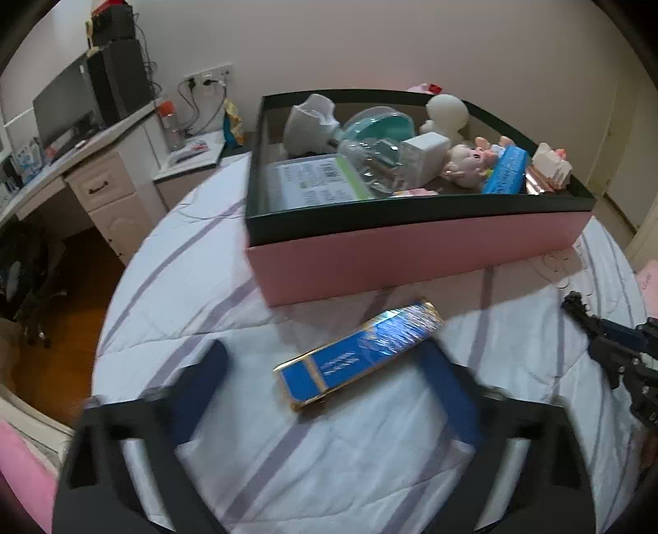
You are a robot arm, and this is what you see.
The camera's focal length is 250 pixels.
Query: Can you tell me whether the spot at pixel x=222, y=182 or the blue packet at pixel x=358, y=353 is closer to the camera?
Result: blue packet at pixel x=358, y=353
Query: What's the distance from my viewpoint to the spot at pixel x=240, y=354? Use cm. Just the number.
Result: 11.2
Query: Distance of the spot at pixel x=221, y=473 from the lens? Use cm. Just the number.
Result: 7.5
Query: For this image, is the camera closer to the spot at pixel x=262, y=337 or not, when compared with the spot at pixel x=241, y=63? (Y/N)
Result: Y.
